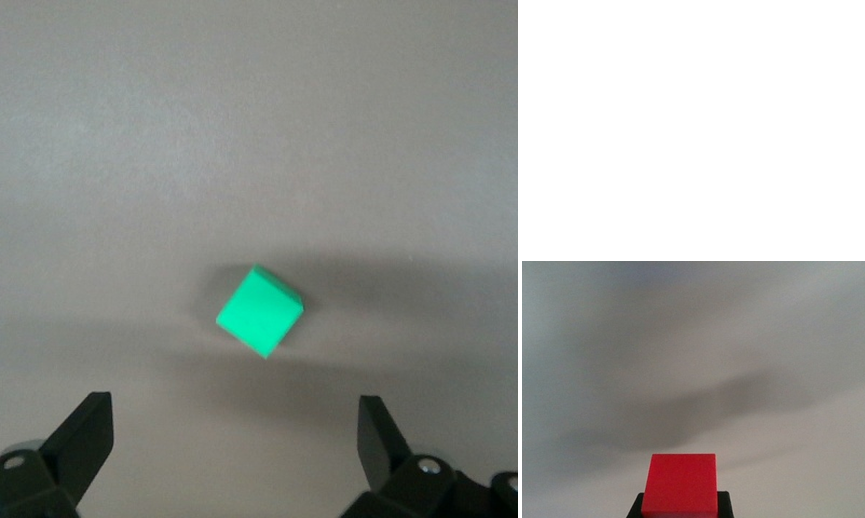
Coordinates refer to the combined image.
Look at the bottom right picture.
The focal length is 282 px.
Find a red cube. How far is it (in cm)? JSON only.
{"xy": [680, 495], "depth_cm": 13.7}
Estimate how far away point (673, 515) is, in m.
0.132
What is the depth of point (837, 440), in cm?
24.5
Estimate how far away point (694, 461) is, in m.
0.154
